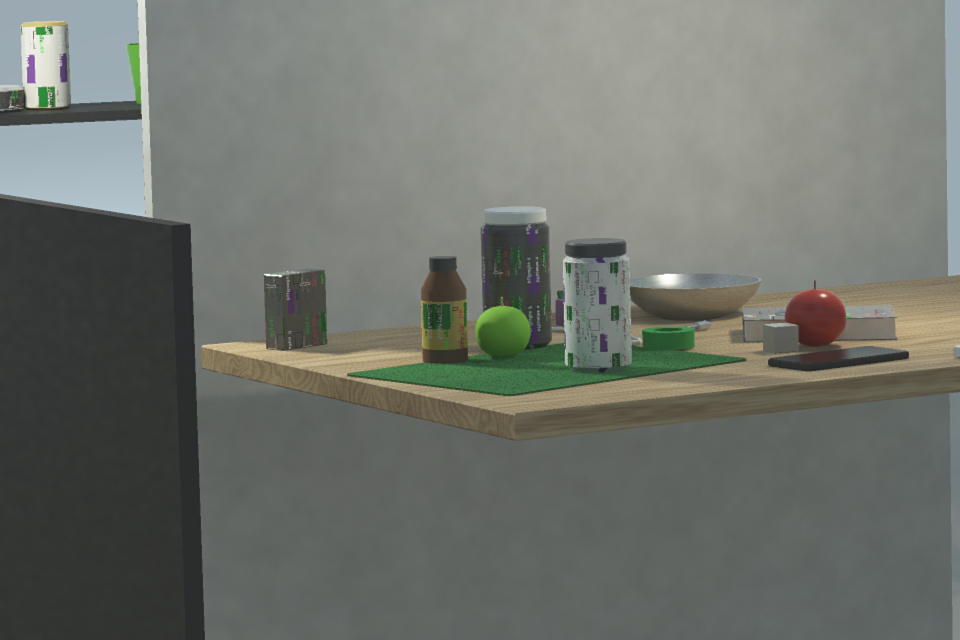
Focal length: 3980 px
<question>From the camera's point of view, is the bottle @ [444, 313] more than 200 cm away? Reply YES or NO.</question>
<answer>YES</answer>
<question>Please report the distance between the lens and the jar @ [597, 305].</question>
<answer>It's 417 cm away.</answer>
<question>Please verify whether the lens is less than 200 cm from the bowl @ [692, 294]. Reply YES or NO.</question>
<answer>NO</answer>
<question>Please report the distance between the lens and the box @ [295, 309].</question>
<answer>Maybe 447 cm.</answer>
<question>Estimate the true distance between the bottle @ [444, 313] and the jar @ [597, 305].</question>
<answer>Approximately 20 cm.</answer>
<question>Depth to point [99, 414], please.</question>
<answer>Its depth is about 388 cm.</answer>
<question>What depth would a depth sensor at the camera report for point [275, 582]?</question>
<answer>Around 472 cm.</answer>
